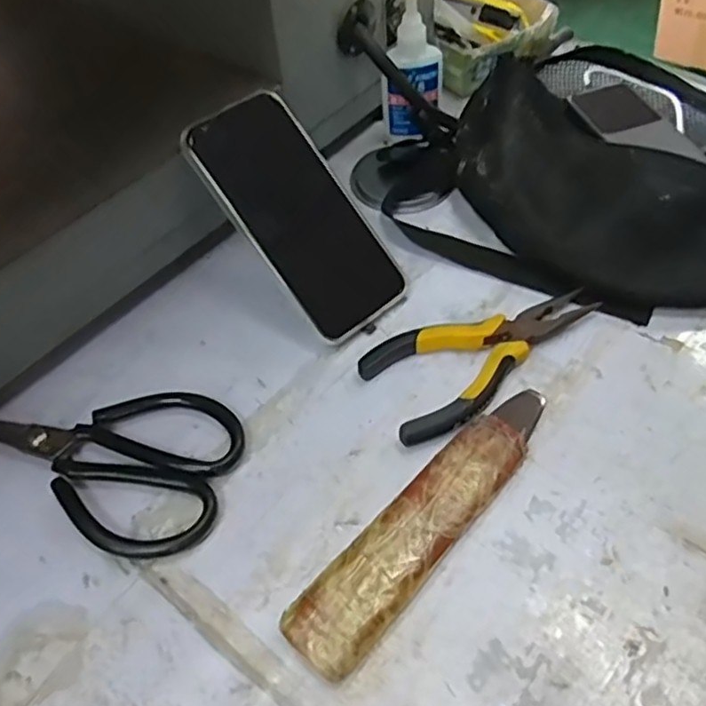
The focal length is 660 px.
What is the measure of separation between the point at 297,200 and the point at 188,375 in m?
0.133

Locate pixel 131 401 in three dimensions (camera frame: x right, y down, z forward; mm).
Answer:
(-136, 30, 412)

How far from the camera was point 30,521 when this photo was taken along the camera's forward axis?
374 mm

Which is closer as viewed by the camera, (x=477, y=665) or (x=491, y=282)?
(x=477, y=665)

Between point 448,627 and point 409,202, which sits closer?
point 448,627

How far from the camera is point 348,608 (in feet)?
1.037

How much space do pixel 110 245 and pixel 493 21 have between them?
16.39 inches

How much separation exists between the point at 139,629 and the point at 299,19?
38.1cm

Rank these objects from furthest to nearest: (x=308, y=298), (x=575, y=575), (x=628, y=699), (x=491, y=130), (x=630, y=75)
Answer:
(x=630, y=75)
(x=491, y=130)
(x=308, y=298)
(x=575, y=575)
(x=628, y=699)

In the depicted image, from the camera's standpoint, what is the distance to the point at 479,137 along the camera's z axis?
0.490 metres

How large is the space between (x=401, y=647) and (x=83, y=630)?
6.27 inches

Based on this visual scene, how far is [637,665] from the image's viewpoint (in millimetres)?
307

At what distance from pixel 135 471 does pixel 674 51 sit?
2.034 metres

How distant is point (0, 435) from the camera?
0.398 metres

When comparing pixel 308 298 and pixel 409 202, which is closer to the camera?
pixel 308 298

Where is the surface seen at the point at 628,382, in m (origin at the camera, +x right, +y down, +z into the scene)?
(0.168, 0.018, 0.402)

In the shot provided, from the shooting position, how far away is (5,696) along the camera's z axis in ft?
1.049

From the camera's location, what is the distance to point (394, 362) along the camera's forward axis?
421 millimetres

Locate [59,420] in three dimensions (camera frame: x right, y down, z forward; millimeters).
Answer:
(-176, 41, 404)

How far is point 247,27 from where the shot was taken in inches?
17.44

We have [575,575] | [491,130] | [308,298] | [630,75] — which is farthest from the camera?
[630,75]

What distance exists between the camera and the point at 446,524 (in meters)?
0.340
